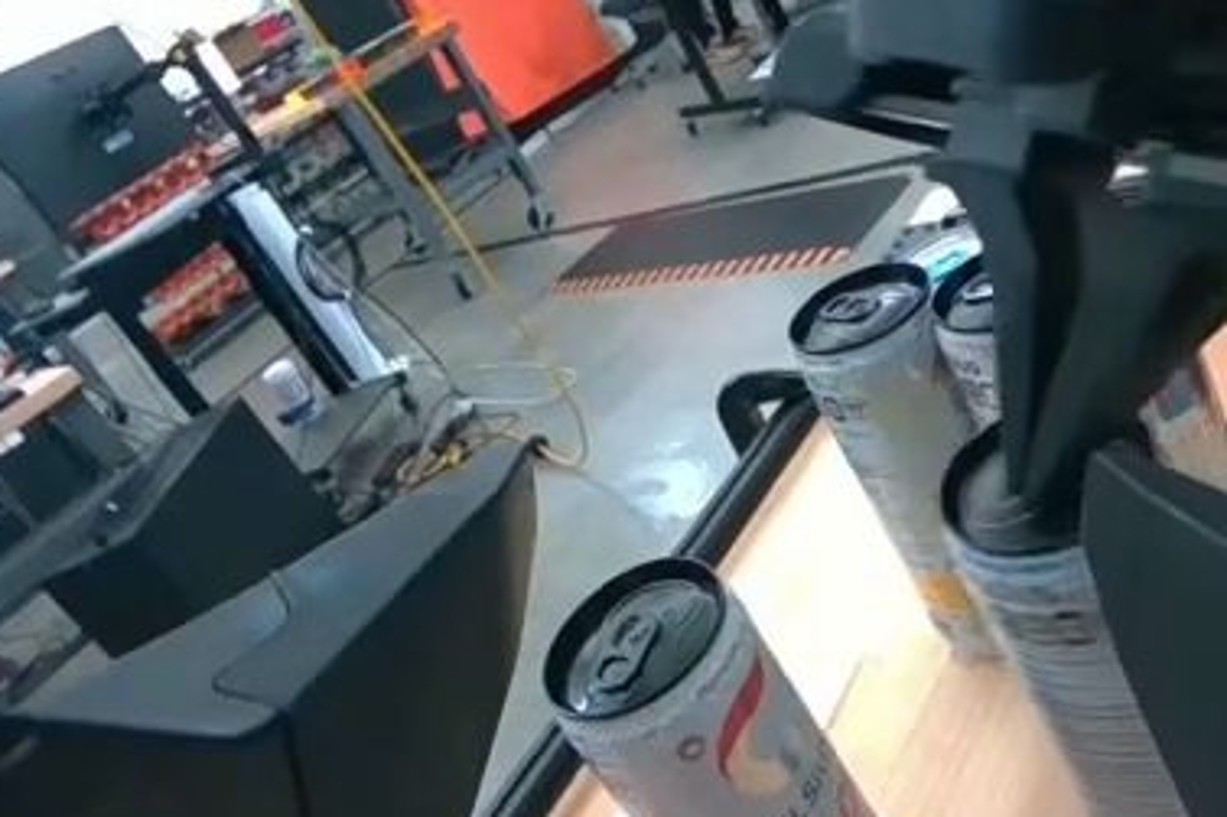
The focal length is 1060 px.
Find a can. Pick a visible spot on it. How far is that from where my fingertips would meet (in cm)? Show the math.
Where the fingertips would meet: pixel (813, 493), depth ~ 11.0 cm
Can: pixel (688, 724), depth ~ 25.6 cm
Forward = object depth - fingertip depth = 25.6 - 11.0 = 14.6 cm
Right of the fingertips ~ -1.7 cm
Down from the fingertips ~ 8.2 cm
Straight-line distance = sqrt(forward**2 + right**2 + down**2) = sqrt(14.6**2 + (-1.7)**2 + 8.2**2) = 16.8 cm
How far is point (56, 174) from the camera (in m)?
2.85
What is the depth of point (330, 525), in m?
2.73
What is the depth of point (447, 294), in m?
4.49
